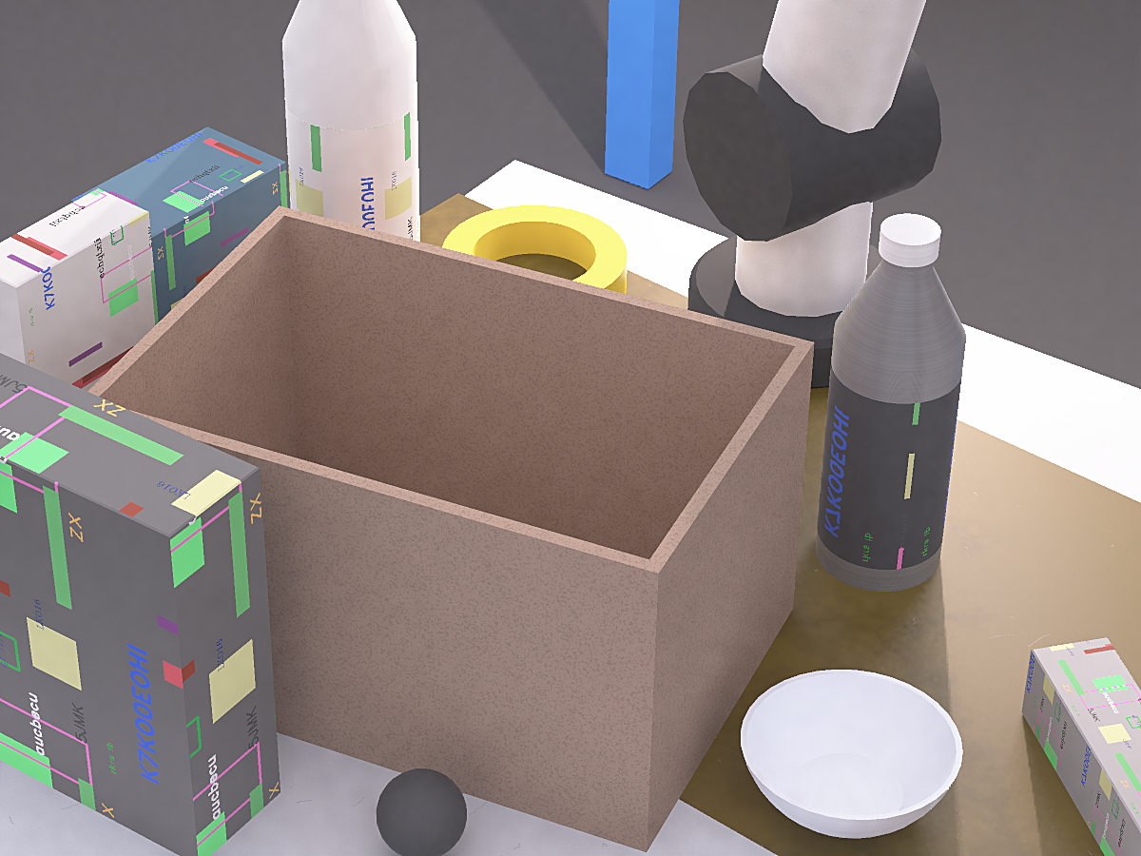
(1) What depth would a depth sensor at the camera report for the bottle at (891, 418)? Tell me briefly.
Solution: 1.41m.
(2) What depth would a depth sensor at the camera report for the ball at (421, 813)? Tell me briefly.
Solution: 1.28m.
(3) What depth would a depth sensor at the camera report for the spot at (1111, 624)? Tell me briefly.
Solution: 1.46m.
